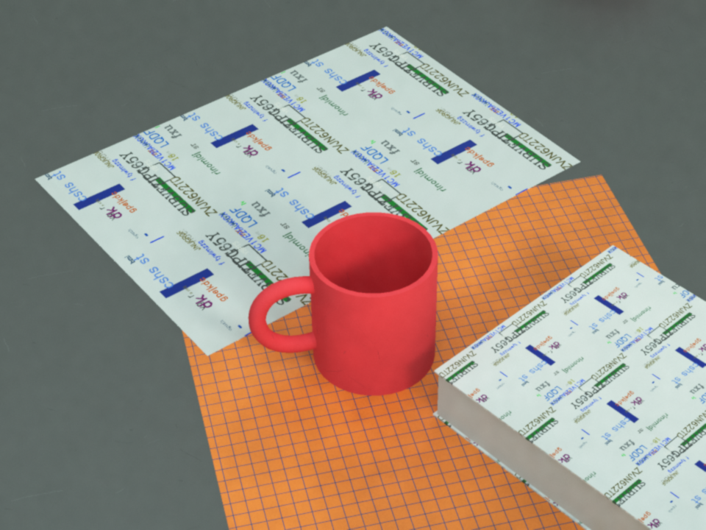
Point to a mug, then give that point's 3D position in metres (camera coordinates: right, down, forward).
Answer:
(359, 323), at (0.003, 0.032, 0.826)

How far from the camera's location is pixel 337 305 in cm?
82.4

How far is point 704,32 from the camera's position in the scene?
113.4 centimetres

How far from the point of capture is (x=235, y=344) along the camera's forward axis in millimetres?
895

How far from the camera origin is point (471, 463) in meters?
0.823

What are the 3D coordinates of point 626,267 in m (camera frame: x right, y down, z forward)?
(0.159, 0.002, 0.887)

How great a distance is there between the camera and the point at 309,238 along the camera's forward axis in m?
0.964

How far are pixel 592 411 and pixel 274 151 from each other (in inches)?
12.97

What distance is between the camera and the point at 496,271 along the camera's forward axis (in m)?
0.939

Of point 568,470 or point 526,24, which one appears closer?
point 568,470

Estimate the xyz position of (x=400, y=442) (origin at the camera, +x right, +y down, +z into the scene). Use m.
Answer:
(0.026, 0.097, 0.835)

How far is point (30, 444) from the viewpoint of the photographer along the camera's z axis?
2.752 feet

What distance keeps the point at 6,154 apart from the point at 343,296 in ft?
1.080

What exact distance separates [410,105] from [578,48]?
0.143 meters

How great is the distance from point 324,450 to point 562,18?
0.463 meters

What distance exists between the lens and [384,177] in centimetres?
100.9

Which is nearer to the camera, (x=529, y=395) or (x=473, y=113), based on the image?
(x=529, y=395)

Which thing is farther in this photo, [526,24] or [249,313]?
[526,24]
